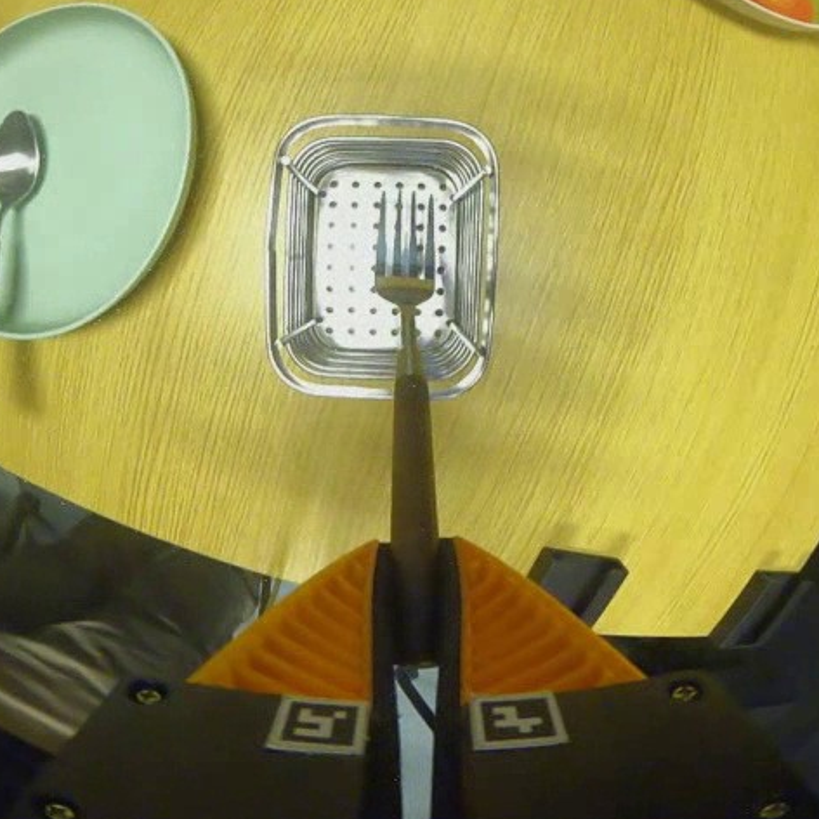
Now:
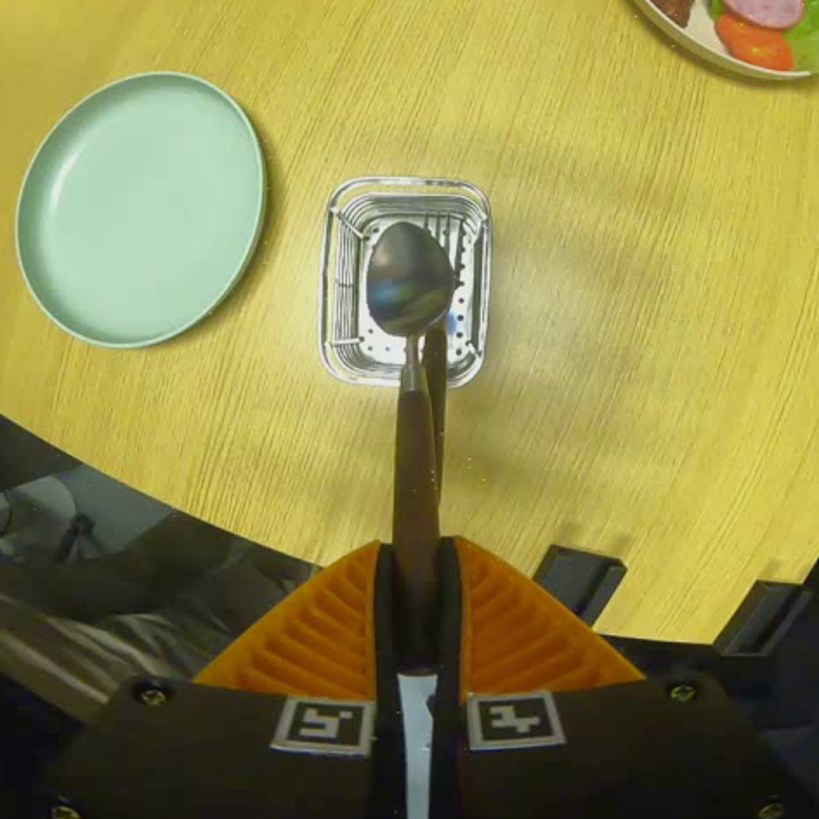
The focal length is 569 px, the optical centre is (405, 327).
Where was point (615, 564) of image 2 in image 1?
[615, 566]
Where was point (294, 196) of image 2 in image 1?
[231, 142]
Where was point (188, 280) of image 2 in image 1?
[105, 249]
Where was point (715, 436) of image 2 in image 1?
[724, 422]
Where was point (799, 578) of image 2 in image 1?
[796, 566]
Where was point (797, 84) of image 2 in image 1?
[814, 37]
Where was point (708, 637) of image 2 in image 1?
[705, 630]
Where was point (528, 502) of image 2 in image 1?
[524, 493]
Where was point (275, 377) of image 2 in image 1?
[215, 365]
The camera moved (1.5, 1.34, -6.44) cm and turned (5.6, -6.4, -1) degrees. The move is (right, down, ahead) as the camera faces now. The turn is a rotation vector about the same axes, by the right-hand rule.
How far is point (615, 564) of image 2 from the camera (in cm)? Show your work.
In image 1: (615, 566)
Lens distortion: too large to triangulate
Depth ~ 33.2 cm
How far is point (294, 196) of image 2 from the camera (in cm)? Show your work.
In image 1: (231, 142)
Lens distortion: too large to triangulate
Depth ~ 36.0 cm
